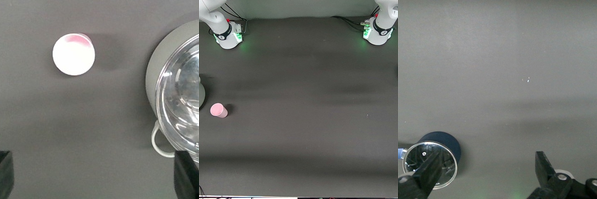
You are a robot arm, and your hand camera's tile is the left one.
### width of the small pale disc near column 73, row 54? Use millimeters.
82 millimeters.

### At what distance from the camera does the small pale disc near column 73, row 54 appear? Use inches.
20.6 inches.

